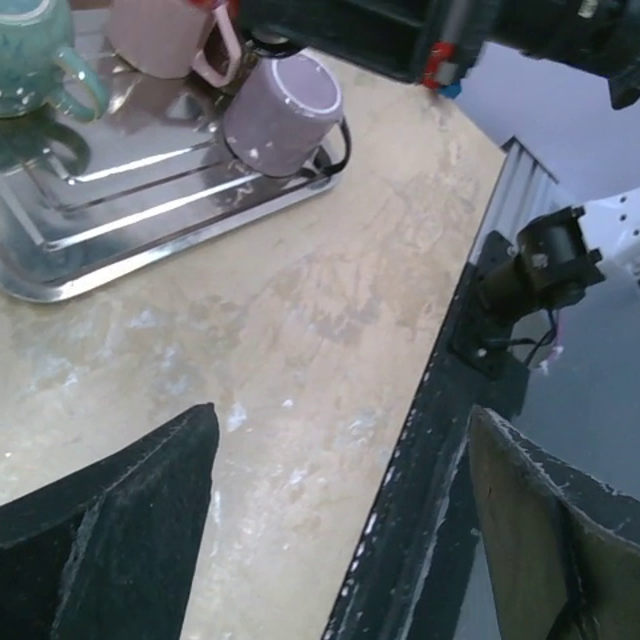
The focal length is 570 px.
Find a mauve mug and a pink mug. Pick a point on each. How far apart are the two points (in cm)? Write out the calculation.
Mauve mug: at (283, 114), depth ≈ 49.1 cm
Pink mug: at (158, 30), depth ≈ 47.9 cm
Offset across the image ≈ 12.4 cm
Depth offset = 49.1 − 47.9 = 1.2 cm
Distance = √(offset across the image² + depth offset²) = √(12.4² + 1.2²) = 12.5 cm
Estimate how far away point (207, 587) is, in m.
0.39
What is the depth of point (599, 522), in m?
0.08
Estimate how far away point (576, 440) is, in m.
0.66
